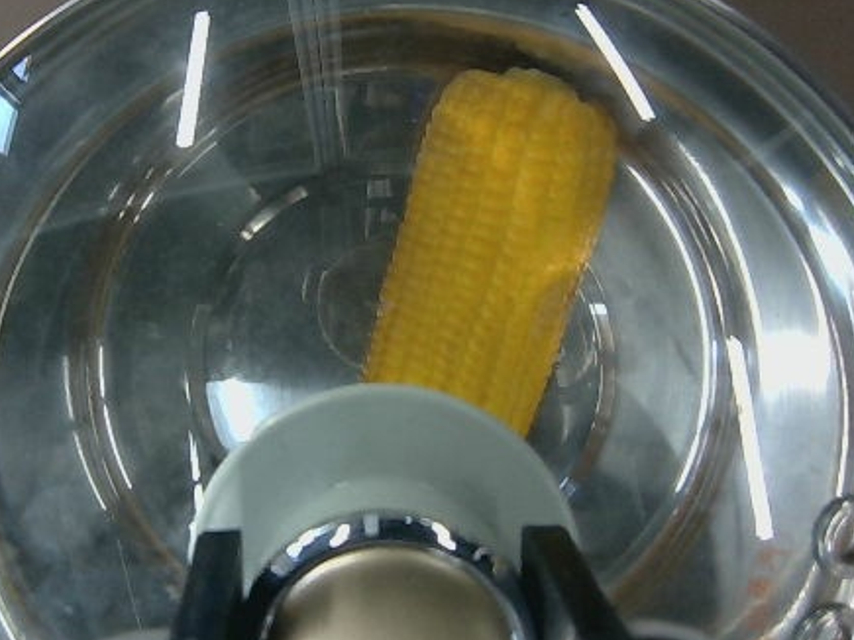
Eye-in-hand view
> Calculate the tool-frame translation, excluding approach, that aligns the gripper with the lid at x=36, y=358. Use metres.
left: 0.085 m; up: 0.021 m
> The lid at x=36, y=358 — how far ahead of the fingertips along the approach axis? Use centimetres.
8.1 cm
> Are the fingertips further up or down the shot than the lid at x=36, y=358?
down
